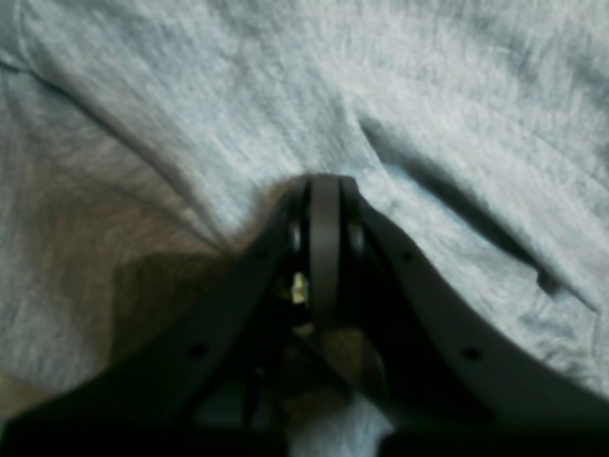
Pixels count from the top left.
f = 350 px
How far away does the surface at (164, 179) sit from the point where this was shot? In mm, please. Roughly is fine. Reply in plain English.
Along the camera's viewing axis, the surface at (164, 179) is 100 millimetres out.
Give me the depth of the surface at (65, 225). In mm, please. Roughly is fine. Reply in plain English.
In this image, the depth of the surface at (65, 225) is roughly 101 millimetres.
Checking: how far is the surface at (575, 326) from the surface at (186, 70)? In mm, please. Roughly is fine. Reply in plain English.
Measured point to point, the surface at (575, 326) and the surface at (186, 70) are 149 millimetres apart.
